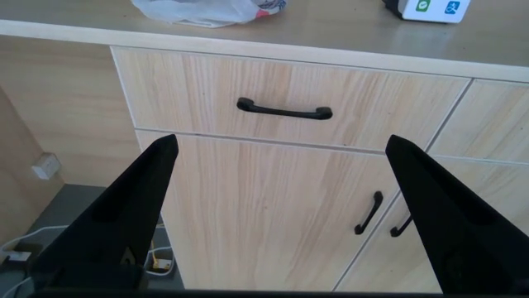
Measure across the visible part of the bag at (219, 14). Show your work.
Actual size ≈ 16.4 cm
Edges: (144, 14), (274, 14)
Apparent size = 274 - 144 = 130 px
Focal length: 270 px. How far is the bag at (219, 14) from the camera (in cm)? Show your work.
Depth = focal length × actual size / apparent size = 270 × 16.4 / 130 = 34.1 cm
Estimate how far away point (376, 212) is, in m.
0.536
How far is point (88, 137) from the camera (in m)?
1.052
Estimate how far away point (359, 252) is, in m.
0.650
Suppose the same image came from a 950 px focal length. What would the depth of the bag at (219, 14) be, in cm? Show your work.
Depth = focal length × actual size / apparent size = 950 × 16.4 / 130 = 119.8 cm
